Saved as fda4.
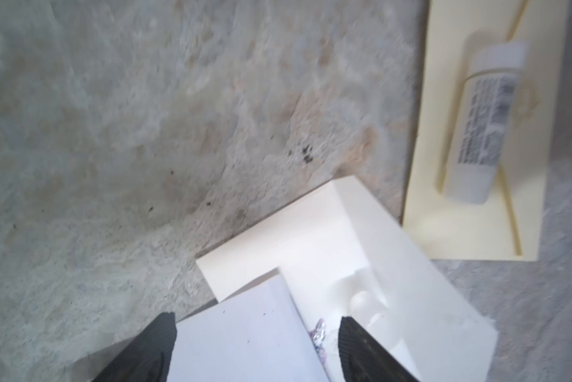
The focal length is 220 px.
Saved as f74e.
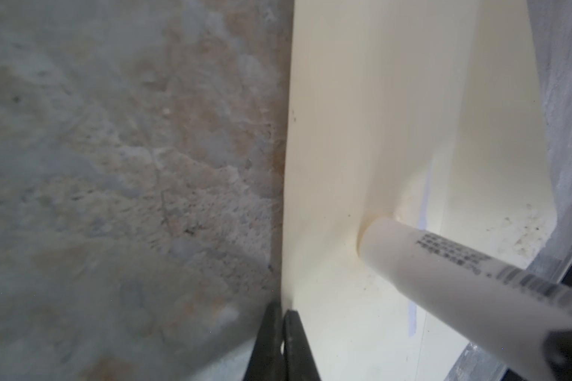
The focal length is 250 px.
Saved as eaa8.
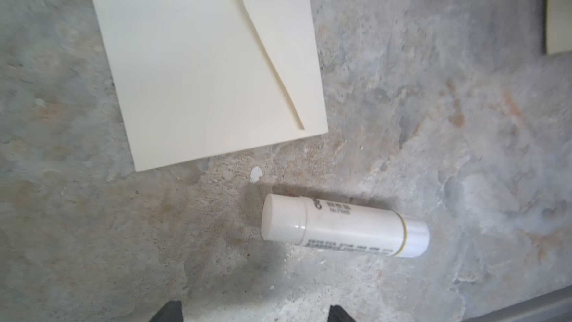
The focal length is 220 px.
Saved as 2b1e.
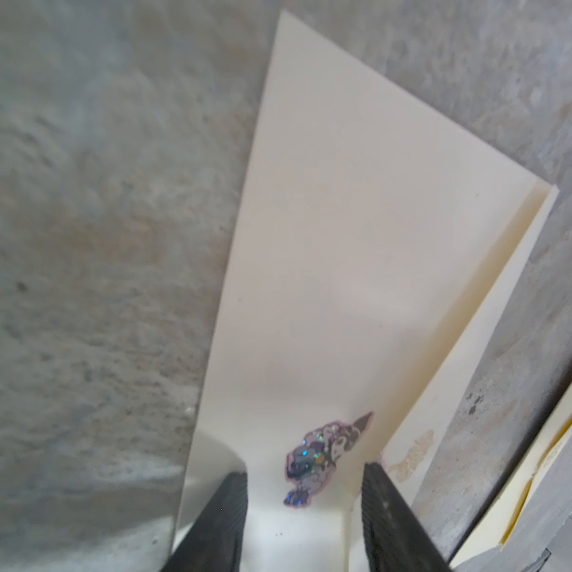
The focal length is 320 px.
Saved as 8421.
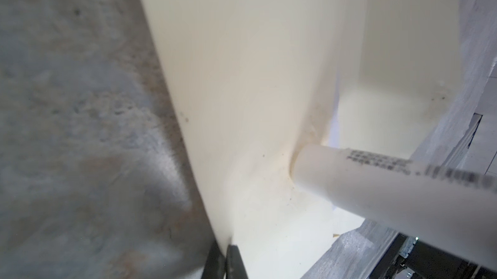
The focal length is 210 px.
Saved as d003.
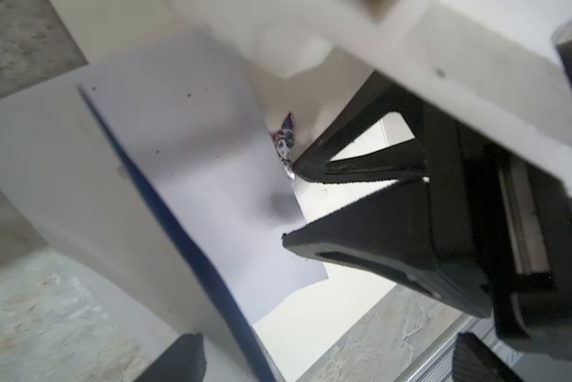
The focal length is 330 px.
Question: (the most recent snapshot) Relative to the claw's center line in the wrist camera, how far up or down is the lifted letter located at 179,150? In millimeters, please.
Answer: On the wrist cam picture, the lifted letter located at 179,150 is away from where the fingers aim, vertically, by 32 mm up.

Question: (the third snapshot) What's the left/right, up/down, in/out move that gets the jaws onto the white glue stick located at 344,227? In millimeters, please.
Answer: Your fingertips get to the white glue stick located at 344,227 if you move the hand 49 mm to the right, 18 mm up and 32 mm forward.

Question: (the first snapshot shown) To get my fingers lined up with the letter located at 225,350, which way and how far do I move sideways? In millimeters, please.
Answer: Measured left/right from the fingertips, the letter located at 225,350 sits 22 mm to the left.

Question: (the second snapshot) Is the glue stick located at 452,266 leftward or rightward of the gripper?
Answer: The glue stick located at 452,266 lies to the gripper's right.

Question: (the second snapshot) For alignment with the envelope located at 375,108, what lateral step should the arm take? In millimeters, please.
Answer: Lining my fingers up with the envelope located at 375,108 takes a sideways move of 40 mm to the right.

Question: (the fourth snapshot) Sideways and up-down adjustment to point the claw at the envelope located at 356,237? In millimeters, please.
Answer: To point right at the envelope located at 356,237, I need to shift 15 mm to the right and 65 mm up.

